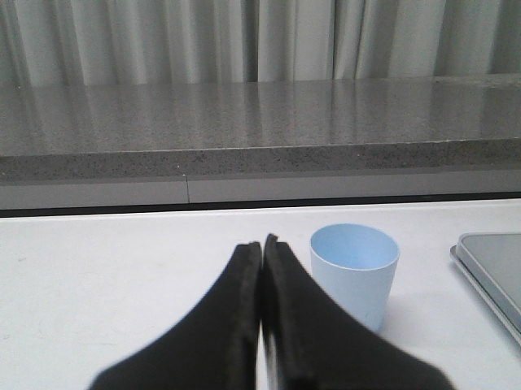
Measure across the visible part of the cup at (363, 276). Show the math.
Real span ≈ 6.8 cm
Opposite edges: (311, 264), (392, 284)
Apparent span = √((392 - 311)² + (284 - 264)²) = 83 px
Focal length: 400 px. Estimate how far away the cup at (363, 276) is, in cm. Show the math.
Depth = focal length · real span / apparent span = 400 · 6.8 / 83 = 32.8 cm
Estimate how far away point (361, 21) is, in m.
1.111
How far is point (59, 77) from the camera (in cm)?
112.7
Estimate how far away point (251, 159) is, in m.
0.563
